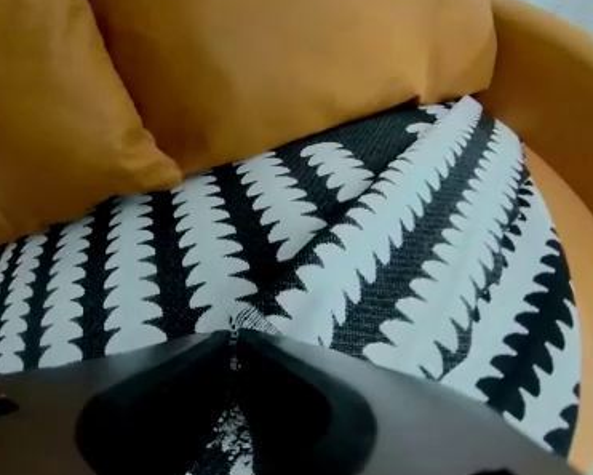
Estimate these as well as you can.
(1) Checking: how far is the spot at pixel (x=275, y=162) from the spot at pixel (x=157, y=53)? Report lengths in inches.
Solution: about 5 in
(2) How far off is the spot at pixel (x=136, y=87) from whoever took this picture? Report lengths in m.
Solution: about 0.14 m
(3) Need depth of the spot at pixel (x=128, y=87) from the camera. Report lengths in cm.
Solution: about 13 cm
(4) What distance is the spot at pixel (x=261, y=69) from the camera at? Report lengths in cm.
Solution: about 17 cm
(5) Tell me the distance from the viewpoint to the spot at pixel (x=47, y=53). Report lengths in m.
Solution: about 0.07 m
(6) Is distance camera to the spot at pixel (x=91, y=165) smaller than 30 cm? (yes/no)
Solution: yes
